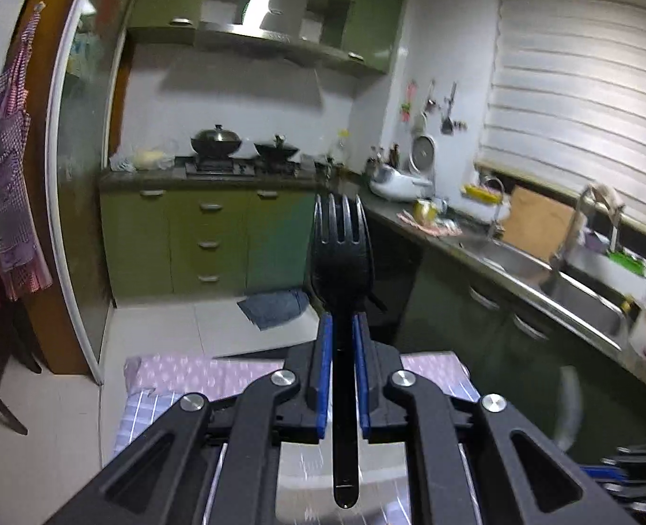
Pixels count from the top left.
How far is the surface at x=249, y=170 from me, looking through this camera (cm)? Roughly 166.0 centimeters from the viewpoint.
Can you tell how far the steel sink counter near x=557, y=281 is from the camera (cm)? Its depth is about 84.0 centimeters.
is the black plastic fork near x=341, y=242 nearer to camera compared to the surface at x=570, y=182 Yes.
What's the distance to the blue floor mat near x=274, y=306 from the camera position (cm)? I'd estimate 184.2 centimeters.
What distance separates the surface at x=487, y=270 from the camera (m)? About 0.824 meters.
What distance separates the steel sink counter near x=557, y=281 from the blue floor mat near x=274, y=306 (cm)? It's about 157.3 centimeters.
